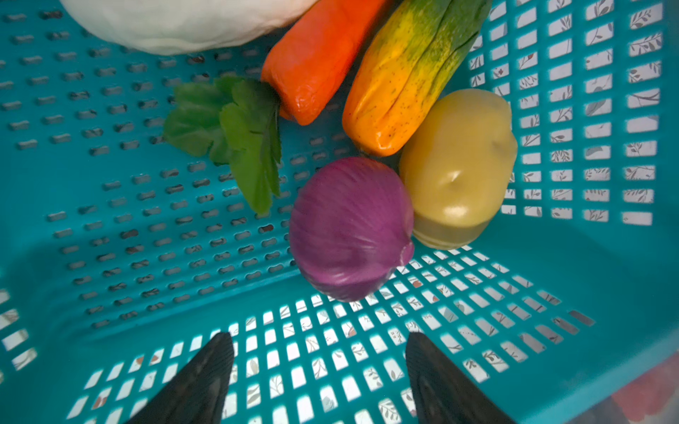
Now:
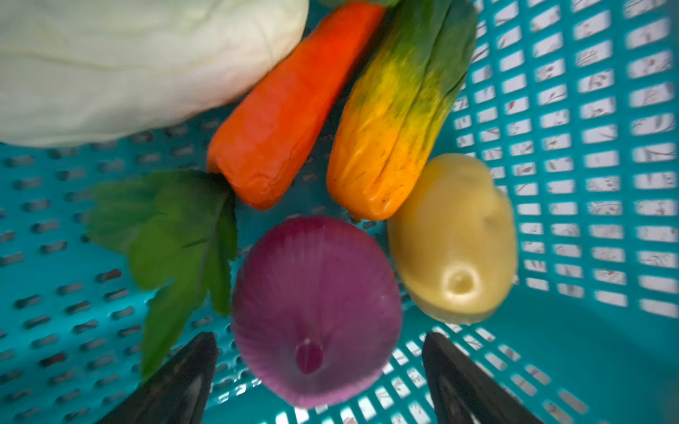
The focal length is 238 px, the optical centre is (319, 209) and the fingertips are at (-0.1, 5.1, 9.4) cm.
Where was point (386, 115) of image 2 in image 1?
[400, 58]
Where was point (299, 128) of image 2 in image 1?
[337, 52]
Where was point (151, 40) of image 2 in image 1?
out of view
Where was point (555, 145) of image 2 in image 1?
[558, 96]
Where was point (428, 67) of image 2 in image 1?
[442, 21]
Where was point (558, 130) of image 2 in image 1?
[562, 82]
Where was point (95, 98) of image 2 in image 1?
[188, 3]
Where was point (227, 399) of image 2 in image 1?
[255, 287]
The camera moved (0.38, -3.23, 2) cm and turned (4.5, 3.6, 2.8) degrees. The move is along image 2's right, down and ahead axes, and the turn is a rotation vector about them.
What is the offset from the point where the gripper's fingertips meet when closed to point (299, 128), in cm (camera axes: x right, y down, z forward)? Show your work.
Same point in image 1: (337, 52)
Lens distortion: small, but non-square pixels can throw off triangulation
Depth by eye ≈ 10.0 cm
Right of the camera ≈ -0.8 cm
Down from the camera ≈ -3.2 cm
From the fingertips = (right, down, depth) − fingertips = (-0.8, -3.2, 10.0) − (-0.1, 5.1, 9.4) = (-0.7, -8.3, 0.6) cm
Would closing now pinch that exact spot? no
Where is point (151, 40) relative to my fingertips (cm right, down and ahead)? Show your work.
Same point in image 1: out of view, so can't triangulate
Depth by eye ≈ 7.6 cm
Right of the camera ≈ -5.4 cm
Down from the camera ≈ -5.1 cm
From the fingertips = (right, down, depth) − fingertips = (-5.4, -5.1, 7.6) − (-0.1, 5.1, 9.4) = (-5.3, -10.2, -1.8) cm
Would closing now pinch that exact spot? no
